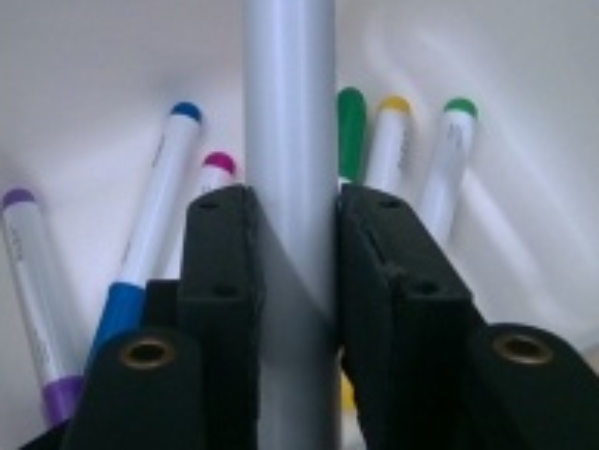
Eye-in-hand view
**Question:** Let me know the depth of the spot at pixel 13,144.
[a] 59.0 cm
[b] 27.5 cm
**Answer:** b

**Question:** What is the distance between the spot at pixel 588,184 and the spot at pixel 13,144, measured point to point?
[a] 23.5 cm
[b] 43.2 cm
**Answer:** a

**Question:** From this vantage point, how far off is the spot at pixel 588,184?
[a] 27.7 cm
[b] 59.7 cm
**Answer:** a

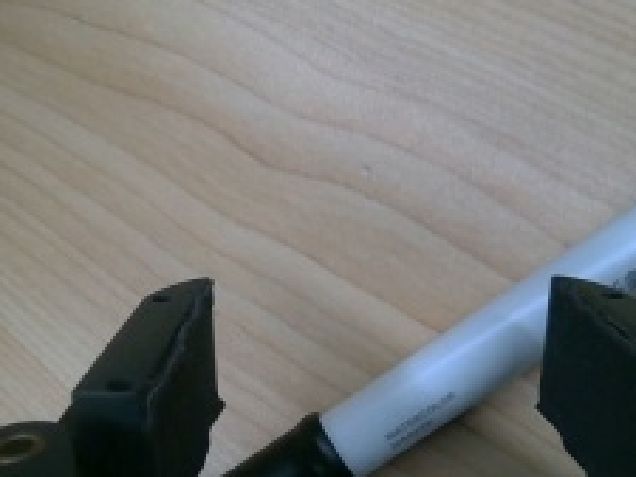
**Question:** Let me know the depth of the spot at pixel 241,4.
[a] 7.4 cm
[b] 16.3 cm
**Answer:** b

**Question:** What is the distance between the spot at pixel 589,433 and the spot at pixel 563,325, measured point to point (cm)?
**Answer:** 1.5 cm

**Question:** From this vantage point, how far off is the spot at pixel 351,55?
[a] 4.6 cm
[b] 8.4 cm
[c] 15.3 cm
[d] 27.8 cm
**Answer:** c

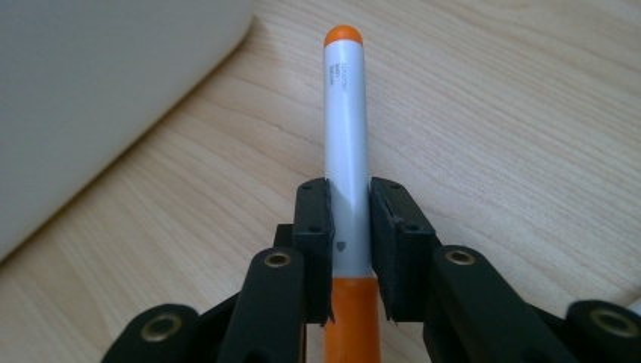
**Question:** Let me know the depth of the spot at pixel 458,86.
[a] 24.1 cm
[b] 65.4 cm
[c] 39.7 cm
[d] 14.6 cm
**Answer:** d

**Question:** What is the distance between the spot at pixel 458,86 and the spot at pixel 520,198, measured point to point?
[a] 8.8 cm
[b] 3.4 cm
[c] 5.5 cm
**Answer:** c

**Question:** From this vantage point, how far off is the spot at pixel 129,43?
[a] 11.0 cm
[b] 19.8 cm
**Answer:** a

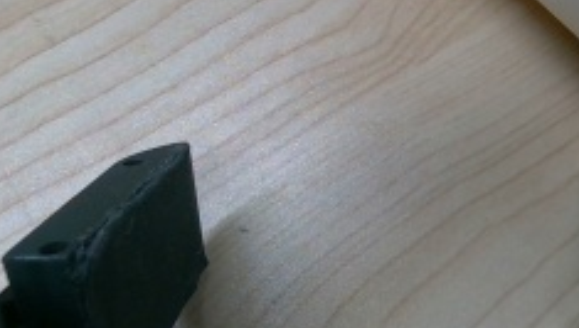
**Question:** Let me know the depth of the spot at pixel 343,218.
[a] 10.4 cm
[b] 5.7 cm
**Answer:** a

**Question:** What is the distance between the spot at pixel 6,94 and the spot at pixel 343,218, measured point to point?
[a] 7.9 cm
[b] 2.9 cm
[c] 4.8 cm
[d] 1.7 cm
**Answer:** a

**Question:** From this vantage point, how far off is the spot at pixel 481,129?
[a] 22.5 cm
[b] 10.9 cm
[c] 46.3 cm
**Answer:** b

